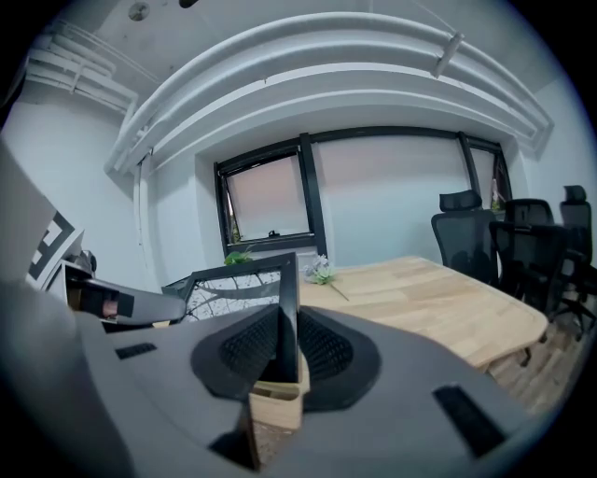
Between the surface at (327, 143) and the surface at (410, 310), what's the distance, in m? ~1.287 m
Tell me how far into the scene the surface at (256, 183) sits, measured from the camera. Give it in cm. ~129.9 cm
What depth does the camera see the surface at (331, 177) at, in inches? ~43.5 in
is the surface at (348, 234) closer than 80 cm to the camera no
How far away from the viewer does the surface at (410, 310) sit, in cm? ~29.6 cm
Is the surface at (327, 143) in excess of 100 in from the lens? no
